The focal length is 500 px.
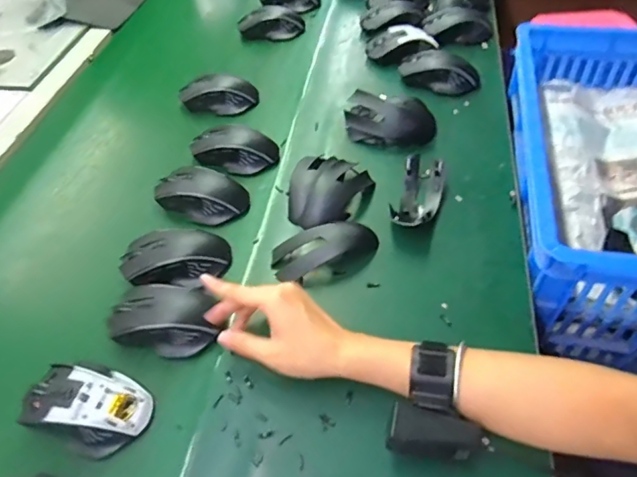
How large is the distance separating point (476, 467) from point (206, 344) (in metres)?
0.27

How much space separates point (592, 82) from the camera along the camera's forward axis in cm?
82.4

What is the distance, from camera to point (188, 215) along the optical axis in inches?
24.16

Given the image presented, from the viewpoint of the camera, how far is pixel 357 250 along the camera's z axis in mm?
552

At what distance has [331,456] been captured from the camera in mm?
421

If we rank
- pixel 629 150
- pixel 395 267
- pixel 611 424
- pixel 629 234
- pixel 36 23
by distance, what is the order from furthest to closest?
1. pixel 36 23
2. pixel 629 150
3. pixel 629 234
4. pixel 395 267
5. pixel 611 424

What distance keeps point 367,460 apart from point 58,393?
0.27 m

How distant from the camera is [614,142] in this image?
28.87 inches

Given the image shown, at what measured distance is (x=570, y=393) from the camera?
0.39m

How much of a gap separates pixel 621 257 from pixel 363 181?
0.949 feet

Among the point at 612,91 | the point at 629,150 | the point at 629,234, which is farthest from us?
the point at 612,91

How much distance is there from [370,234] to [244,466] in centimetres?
27.2

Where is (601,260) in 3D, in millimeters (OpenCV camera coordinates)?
(268, 21, 476)

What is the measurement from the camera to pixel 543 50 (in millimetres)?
788

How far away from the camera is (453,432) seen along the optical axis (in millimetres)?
391

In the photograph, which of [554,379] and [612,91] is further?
[612,91]

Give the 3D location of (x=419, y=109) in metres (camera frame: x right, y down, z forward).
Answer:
(0.137, -0.174, 0.679)

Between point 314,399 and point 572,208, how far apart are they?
439mm

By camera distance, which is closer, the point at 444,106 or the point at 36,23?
the point at 444,106

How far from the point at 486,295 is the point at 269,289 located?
0.757ft

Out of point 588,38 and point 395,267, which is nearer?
point 395,267

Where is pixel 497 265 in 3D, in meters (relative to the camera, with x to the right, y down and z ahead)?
(0.194, 0.029, 0.545)

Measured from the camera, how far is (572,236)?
638 millimetres
